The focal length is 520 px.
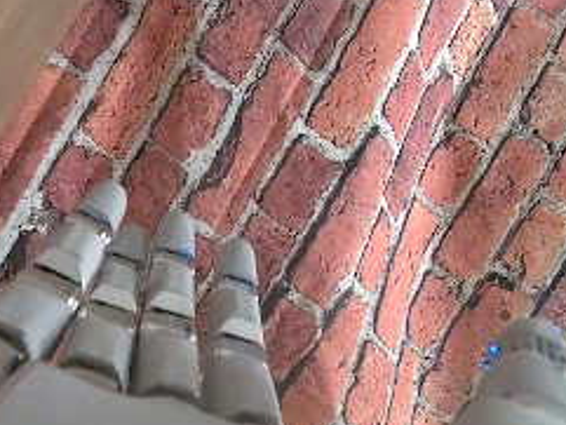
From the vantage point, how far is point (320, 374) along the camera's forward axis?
23.33 inches

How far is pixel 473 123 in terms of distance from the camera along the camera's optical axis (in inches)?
29.03

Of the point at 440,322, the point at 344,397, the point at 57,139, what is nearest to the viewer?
the point at 57,139

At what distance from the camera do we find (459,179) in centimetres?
73.2

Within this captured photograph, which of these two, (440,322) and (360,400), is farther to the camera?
(440,322)

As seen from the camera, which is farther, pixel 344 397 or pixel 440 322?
pixel 440 322

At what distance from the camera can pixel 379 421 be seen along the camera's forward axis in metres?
0.629

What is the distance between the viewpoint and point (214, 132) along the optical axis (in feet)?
1.890

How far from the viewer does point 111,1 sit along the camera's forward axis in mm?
574

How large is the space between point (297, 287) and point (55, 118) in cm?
31.3

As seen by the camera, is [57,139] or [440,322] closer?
[57,139]

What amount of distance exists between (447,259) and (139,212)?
412 millimetres

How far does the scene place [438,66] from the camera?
709 mm

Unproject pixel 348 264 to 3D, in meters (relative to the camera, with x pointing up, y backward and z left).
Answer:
(-0.057, -0.602, -0.071)

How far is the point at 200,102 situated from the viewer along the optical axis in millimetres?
573

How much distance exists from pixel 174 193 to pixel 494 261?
16.80 inches

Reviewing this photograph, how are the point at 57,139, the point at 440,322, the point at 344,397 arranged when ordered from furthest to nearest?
the point at 440,322 > the point at 344,397 > the point at 57,139

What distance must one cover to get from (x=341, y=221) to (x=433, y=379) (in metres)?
0.270

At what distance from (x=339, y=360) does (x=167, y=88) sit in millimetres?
343

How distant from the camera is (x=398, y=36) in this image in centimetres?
63.1

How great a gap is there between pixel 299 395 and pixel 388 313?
0.153 meters

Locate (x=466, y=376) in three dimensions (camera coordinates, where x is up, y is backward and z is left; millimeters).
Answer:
(-208, -716, -241)

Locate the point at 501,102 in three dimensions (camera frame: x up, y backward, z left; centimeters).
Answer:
(12.6, -74.3, -27.7)
